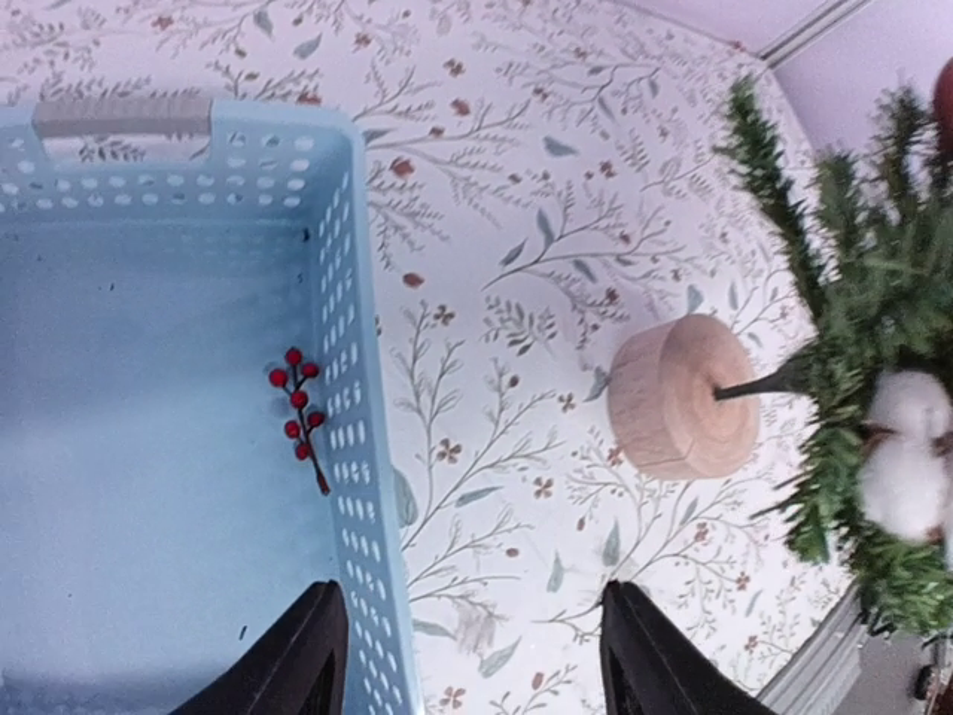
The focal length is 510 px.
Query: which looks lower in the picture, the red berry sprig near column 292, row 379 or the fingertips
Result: The fingertips.
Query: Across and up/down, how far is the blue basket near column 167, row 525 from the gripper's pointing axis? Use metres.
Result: Left: 0.141 metres and down: 0.070 metres.
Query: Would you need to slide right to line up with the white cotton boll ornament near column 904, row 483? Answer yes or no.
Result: Yes.
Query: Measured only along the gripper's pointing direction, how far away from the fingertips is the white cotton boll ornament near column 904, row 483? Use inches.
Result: Approximately 1.0 inches.
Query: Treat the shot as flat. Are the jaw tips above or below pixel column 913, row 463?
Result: Below.
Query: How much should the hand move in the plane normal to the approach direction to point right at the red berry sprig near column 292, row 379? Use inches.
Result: Left: 3.5 inches and down: 1.1 inches.
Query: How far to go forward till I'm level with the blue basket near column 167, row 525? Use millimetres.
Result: Approximately 80 millimetres.
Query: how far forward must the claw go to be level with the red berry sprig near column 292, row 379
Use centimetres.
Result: Approximately 14.5 centimetres.
